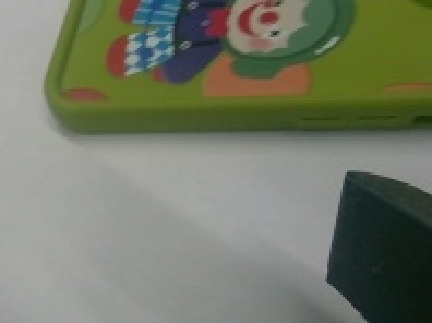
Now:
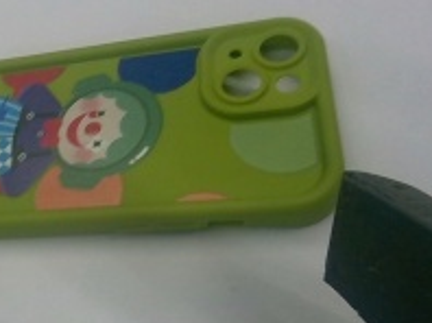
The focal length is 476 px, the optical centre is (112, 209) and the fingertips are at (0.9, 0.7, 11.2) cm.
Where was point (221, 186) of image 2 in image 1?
out of view
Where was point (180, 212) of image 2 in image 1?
[380, 104]
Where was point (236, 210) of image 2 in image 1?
out of view
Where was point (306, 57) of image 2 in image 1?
out of view
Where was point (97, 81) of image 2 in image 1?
out of view
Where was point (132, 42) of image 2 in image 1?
out of view
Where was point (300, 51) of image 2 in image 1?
out of view
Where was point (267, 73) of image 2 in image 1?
out of view
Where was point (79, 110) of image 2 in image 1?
[251, 0]
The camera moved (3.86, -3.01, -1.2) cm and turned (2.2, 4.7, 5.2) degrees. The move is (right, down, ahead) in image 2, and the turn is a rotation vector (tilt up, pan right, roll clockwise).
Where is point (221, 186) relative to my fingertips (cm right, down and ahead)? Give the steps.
Same point in image 1: out of view, so can't triangulate
Depth ≈ 14.5 cm
Right of the camera = (x - centre x) * depth / focal length = (221 - 112) * 14.5 / 476 = 3.3 cm
Down from the camera = (y - centre y) * depth / focal length = (186 - 209) * 14.5 / 476 = -0.7 cm
From the fingertips = (right, down, depth) - fingertips = (3.3, -0.7, 14.5) - (0.9, 0.7, 11.2) = (2.4, -1.4, 3.3) cm
Would the fingertips close on that exact spot? no
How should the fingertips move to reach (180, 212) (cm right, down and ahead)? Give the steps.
Same point in image 1: (380, 104)
Lens distortion: small
With the camera's turn undone = (380, 104) rotated by (-2.2, -4.7, -5.2) degrees = (320, 106)
Shift in x = 320 - 180 = 140 px
Pixels from centre = 320 - 112 = 208 px
Depth = (focal length * move right - pixels from centre * move ahead) / shift = (476 * 3.86 - 208 * (-1.2)) / 140 = (1837.36 - (-249.6)) / 140 = 2086.96 / 140 = 14.9 cm
Right of the camera = (x - centre x) * depth / focal length = (180 - 112) * 14.9 / 476 = 2.1 cm
Down from the camera = (y - centre y) * depth / focal length = (212 - 209) * 14.9 / 476 = 0.1 cm
From the fingertips = (right, down, depth) - fingertips = (2.1, 0.1, 14.9) - (0.9, 0.7, 11.2) = (1.2, -0.6, 3.7) cm
Would the fingertips close on that exact spot? no
